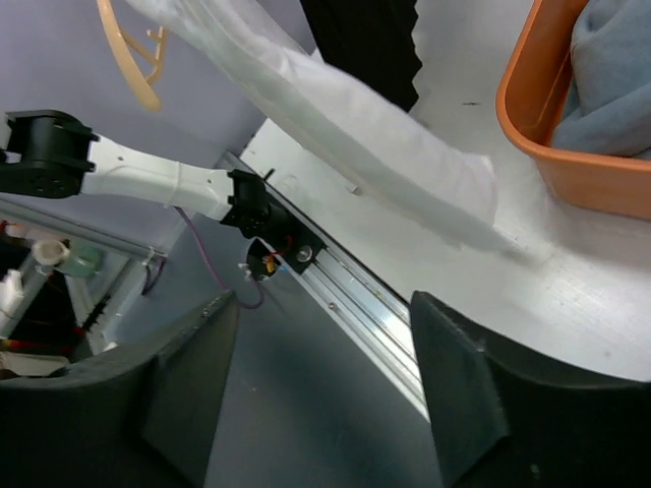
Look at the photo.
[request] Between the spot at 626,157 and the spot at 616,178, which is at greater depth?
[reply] spot at 626,157
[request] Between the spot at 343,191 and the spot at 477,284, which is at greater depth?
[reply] spot at 343,191
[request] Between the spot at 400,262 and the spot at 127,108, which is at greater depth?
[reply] spot at 127,108
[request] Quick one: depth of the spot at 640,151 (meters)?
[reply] 0.393
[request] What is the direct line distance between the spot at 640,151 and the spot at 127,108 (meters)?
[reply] 0.780
